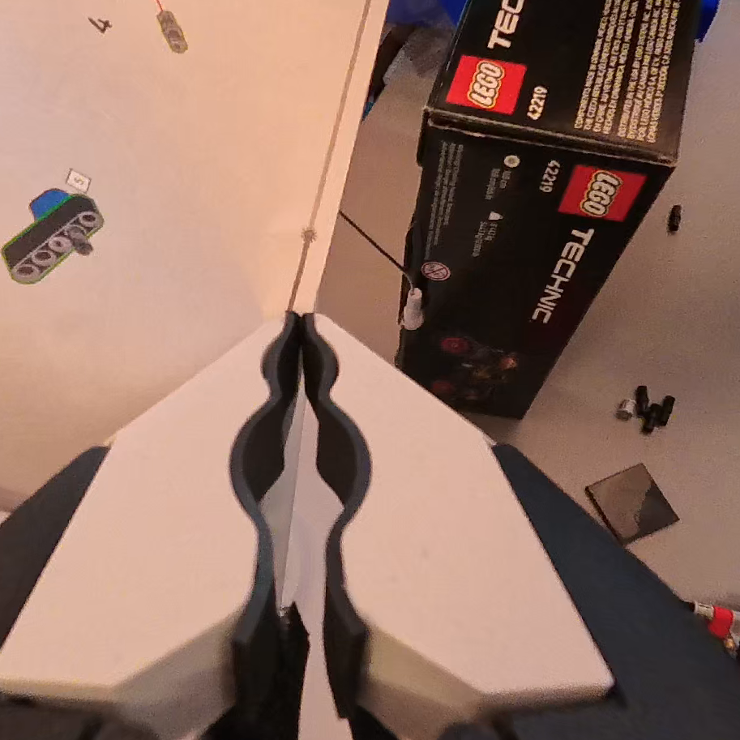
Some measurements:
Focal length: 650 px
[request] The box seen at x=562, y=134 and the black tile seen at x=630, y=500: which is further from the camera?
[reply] The black tile is the more distant one.
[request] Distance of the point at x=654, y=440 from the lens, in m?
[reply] 0.362 metres or so.
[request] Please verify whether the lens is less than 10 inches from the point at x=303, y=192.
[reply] Yes.
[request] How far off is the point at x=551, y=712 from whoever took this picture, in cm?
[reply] Estimated at 6.4 centimetres.
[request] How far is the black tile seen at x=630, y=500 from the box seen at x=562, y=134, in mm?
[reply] Straight line: 214 millimetres.
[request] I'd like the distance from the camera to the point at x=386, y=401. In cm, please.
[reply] It's about 10.5 centimetres away.
